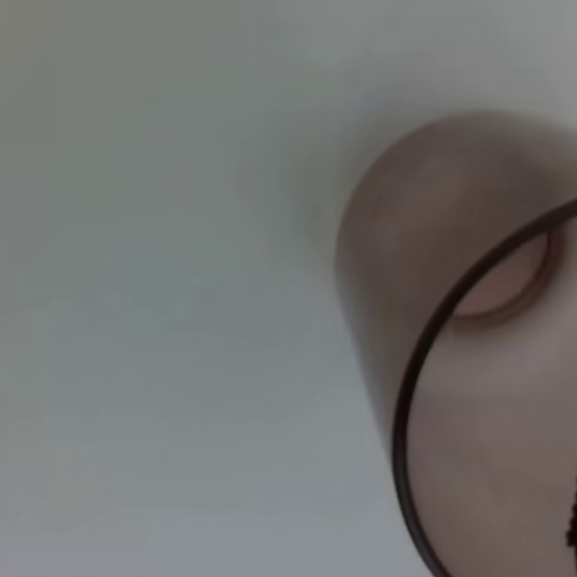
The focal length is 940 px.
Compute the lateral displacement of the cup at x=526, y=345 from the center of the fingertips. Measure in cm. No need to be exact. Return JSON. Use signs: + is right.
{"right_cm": 6}
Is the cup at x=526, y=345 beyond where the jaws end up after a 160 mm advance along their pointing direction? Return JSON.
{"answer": false}
